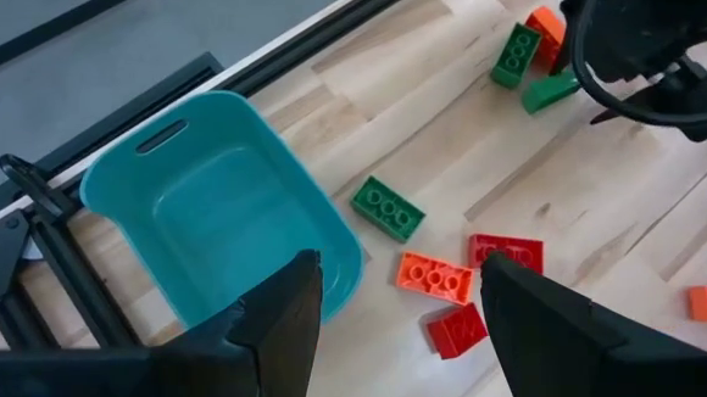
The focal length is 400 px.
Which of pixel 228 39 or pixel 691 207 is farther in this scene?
pixel 228 39

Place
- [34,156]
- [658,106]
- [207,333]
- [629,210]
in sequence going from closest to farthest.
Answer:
[207,333] → [658,106] → [629,210] → [34,156]

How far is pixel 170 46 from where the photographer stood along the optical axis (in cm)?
138.5

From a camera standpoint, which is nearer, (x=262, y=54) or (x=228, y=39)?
(x=262, y=54)

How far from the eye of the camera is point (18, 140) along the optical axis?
4.226 feet

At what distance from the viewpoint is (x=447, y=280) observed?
0.348 meters

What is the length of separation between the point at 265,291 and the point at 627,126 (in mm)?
465

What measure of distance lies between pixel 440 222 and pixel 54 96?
147.9 cm

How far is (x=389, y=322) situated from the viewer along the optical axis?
35.5 centimetres

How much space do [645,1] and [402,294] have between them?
0.290 meters

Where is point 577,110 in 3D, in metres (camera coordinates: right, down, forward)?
(0.241, -0.095, 0.415)

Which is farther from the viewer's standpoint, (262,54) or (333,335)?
(262,54)

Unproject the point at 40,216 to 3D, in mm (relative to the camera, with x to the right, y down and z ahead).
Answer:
(-273, 16, 351)

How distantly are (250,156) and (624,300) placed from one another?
0.383m

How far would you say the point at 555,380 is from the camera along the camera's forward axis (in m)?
0.069

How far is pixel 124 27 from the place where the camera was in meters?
1.402

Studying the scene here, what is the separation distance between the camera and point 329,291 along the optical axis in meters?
0.341

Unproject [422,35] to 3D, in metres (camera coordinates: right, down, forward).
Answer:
(0.077, -0.180, 0.434)

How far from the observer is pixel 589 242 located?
37.7 centimetres

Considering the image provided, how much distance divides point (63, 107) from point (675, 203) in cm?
161.5

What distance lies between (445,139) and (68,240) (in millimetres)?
363

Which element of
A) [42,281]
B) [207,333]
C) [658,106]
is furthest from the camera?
[42,281]

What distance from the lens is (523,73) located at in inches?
15.80
